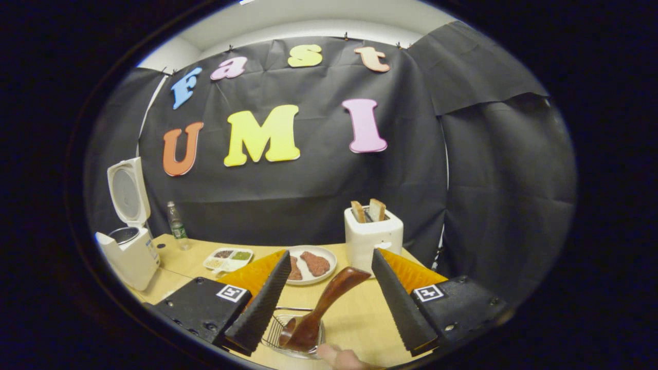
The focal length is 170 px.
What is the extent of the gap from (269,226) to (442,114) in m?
1.059

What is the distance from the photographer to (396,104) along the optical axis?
68.1cm

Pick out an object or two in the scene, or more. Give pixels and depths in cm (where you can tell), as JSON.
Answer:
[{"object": "wire holder", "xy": [273, 332]}, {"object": "cooker", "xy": [128, 246]}, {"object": "table", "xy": [354, 313]}, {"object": "bottle", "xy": [176, 226]}, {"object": "toaster", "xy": [371, 236], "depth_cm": 33.1}, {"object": "small divided tray", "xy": [227, 258], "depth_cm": 43.2}]

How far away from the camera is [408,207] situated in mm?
746

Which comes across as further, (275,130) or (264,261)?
(275,130)

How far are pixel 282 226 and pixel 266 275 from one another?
0.631 m

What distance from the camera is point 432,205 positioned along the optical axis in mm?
735

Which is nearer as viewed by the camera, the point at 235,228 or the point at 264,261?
the point at 264,261

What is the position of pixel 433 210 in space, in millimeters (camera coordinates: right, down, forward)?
(543, 133, 735)

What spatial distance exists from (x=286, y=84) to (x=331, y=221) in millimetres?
801

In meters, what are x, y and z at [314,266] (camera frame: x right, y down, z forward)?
(-0.044, 0.254, 0.427)

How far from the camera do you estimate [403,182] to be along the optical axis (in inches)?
29.05

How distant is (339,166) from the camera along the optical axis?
2.265 feet

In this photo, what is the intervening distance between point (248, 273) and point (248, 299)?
36 mm

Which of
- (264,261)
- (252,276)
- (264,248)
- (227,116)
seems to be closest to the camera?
(252,276)

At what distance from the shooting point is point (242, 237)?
670mm

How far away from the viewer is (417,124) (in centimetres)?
69.6

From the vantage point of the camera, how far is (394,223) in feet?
1.133
